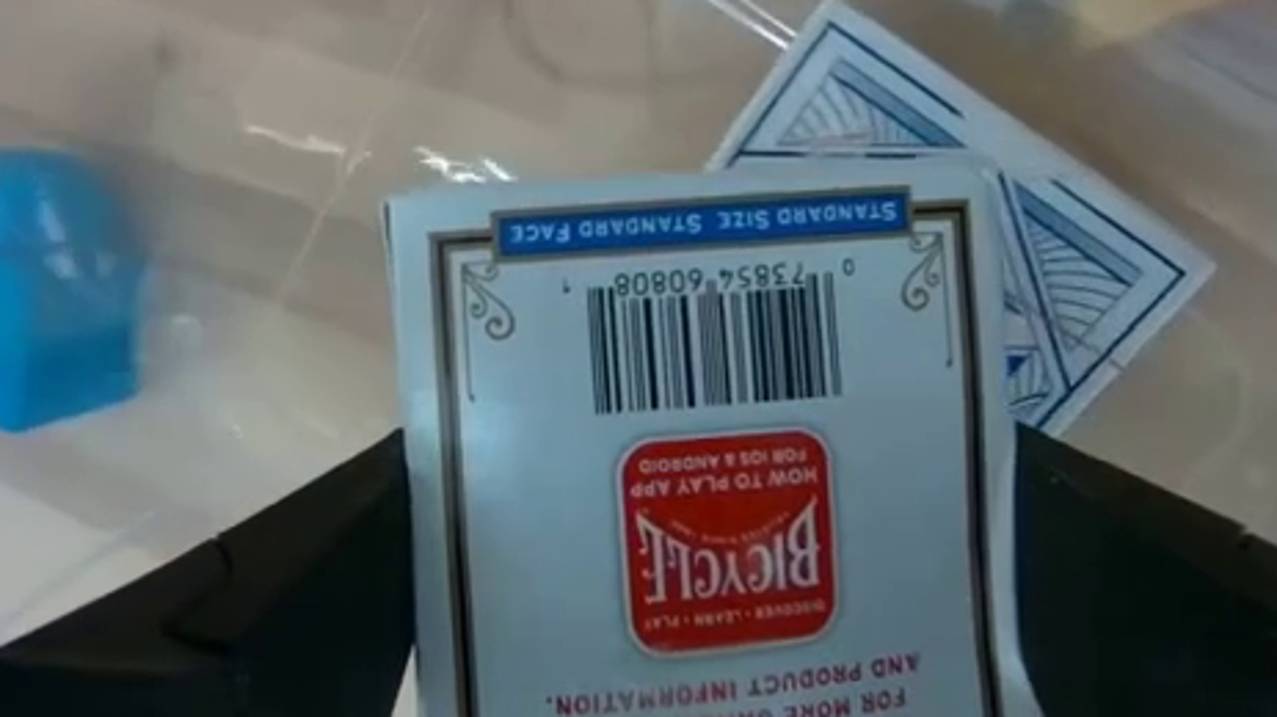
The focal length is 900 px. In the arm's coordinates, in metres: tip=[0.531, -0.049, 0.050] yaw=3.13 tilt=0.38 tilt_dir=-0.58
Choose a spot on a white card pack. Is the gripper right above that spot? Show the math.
White card pack: at (707, 519)
Going straight down, the gripper lands at: (696, 458)
Error right in the image ≈ 0.006 m
Error up in the image ≈ 0.000 m
Image right, in the arm's axes = (cos(yaw), sin(yaw)) = (cos(3.13), sin(3.13)) = (-1.000, 0.012)
Image up, in the arm's axes = (-sin(yaw), cos(yaw)) = (-0.012, -1.000)
Move = error right · image right + error up · image up = 0.006 · (-1.000, 0.012) + 0.000 · (-0.012, -1.000) = (-0.006, 0.000) m
Goal = tip + move = (0.531, -0.049) + (-0.006, 0.000) = (0.525, -0.049) m
Distance to move = √((-0.006)² + 0.000²) = 0.006 m
Lined up (within 0.02 m)? 0.006 < 0.02, so yes
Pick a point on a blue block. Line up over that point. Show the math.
Blue block: at (23, 324)
Going straight down, the gripper lands at: (696, 458)
Error right in the image ≈ -0.149 m
Error up in the image ≈ 0.004 m
Image right, in the arm's axes = (cos(yaw), sin(yaw)) = (cos(3.13), sin(3.13)) = (-1.000, 0.012)
Image up, in the arm's axes = (-sin(yaw), cos(yaw)) = (-0.012, -1.000)
Move = error right · image right + error up · image up = -0.149 · (-1.000, 0.012) + 0.004 · (-0.012, -1.000) = (0.149, -0.006) m
Goal = tip + move = (0.531, -0.049) + (0.149, -0.006) = (0.680, -0.055) m
Distance to move = √(0.149² + (-0.006)²) = 0.149 m
Already lined up (within 0.02 m)? 0.149 ≥ 0.02, so no
